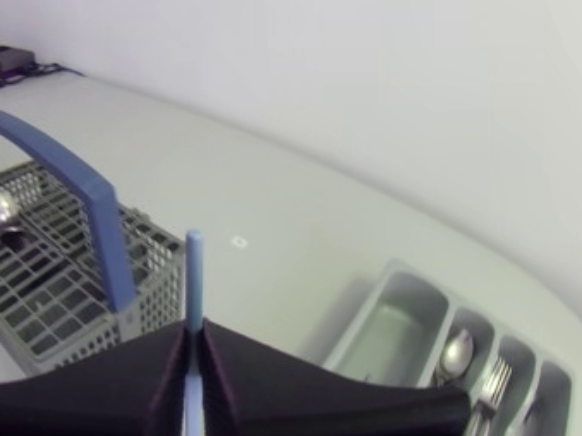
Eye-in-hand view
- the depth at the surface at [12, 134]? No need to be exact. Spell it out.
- Eight inches
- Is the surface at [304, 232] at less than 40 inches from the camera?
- Yes
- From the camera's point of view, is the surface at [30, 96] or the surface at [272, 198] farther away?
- The surface at [30, 96]
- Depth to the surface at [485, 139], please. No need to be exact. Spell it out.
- Twenty-one inches
